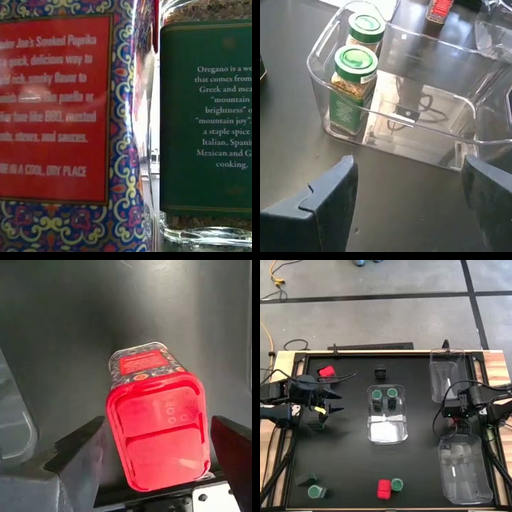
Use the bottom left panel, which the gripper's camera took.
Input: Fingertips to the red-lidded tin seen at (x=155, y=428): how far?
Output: Roughly 4 mm
